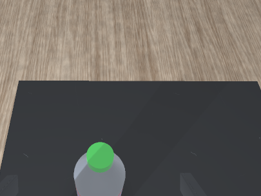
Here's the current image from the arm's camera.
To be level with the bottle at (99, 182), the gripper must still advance 0.149 metres.
